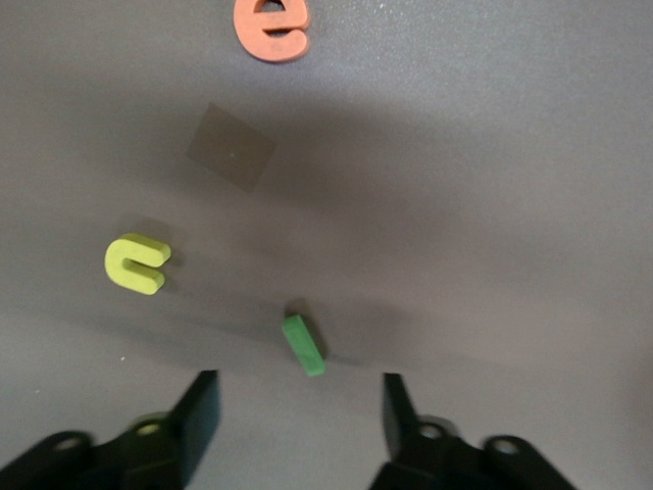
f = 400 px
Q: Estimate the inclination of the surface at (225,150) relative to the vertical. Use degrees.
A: 90
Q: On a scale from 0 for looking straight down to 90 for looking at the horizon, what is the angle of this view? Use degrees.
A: 21
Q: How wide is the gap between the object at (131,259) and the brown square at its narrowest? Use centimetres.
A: 3.9
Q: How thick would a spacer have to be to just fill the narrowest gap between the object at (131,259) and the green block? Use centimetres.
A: 5.6
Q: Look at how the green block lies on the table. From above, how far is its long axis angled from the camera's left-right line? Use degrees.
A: 66
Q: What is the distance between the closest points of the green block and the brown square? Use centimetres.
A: 6.0
